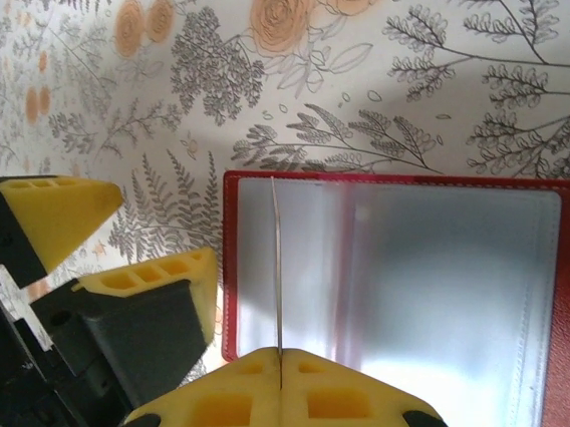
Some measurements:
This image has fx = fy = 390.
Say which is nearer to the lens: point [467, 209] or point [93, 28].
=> point [467, 209]
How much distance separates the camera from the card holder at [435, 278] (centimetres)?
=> 14.3 cm
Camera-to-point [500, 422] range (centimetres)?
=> 13.1 cm
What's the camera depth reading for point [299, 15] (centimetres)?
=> 17.9 cm
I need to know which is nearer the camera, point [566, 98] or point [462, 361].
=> point [566, 98]
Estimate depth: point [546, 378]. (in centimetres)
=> 12.2 cm
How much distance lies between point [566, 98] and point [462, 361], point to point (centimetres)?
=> 9.1 cm
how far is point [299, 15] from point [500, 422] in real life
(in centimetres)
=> 18.0 cm
